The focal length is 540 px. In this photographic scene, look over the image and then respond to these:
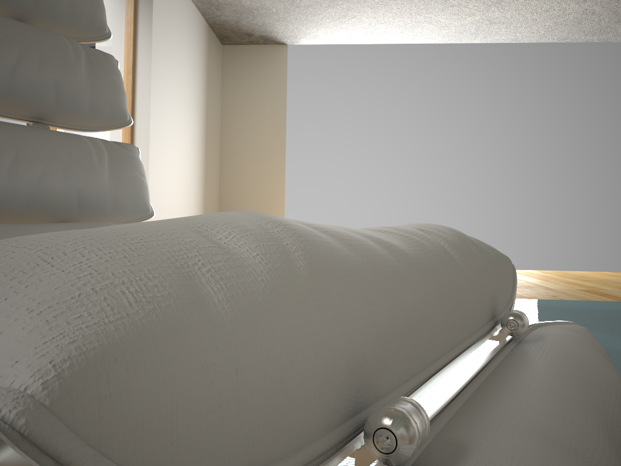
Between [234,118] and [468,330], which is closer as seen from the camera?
[468,330]

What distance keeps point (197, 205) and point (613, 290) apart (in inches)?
140

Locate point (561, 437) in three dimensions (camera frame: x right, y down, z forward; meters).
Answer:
(0.12, 0.10, 0.25)

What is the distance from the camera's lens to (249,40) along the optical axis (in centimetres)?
588

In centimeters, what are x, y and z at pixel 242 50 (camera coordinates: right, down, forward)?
(-76, -186, 603)

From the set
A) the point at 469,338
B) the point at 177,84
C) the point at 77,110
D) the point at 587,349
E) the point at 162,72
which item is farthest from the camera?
the point at 177,84

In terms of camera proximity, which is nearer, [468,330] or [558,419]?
[558,419]

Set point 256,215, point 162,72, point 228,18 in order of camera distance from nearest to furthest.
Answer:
1. point 256,215
2. point 162,72
3. point 228,18

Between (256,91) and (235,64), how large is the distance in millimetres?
397

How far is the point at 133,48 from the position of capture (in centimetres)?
392

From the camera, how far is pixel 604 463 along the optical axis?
0.25 metres

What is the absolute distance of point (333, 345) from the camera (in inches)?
7.8

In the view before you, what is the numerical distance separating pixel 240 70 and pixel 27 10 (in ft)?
17.8

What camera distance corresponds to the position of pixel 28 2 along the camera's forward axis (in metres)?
0.77

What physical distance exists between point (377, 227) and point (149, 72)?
12.8ft

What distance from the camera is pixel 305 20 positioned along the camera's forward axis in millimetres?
5307

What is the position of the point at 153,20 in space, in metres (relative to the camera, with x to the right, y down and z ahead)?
(-1.16, -1.44, 3.95)

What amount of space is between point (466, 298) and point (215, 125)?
564 cm

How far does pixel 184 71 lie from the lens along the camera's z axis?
4.71m

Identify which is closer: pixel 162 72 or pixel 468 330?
pixel 468 330

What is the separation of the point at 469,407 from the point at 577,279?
495 cm

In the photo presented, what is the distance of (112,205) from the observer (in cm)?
76

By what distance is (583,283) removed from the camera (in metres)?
4.27
